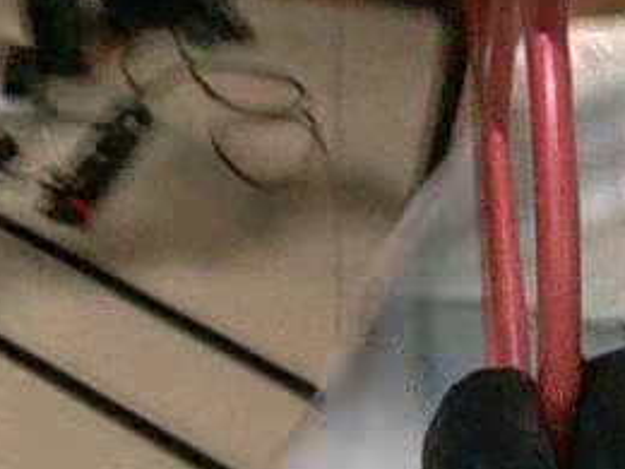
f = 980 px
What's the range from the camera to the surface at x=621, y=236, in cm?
25.6 cm

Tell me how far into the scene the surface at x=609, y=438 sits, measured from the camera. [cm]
7.6 cm

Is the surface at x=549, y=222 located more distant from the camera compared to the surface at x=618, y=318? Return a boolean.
False

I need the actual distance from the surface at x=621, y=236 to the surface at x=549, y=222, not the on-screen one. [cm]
17.5 cm

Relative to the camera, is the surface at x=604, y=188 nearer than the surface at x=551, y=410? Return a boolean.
False

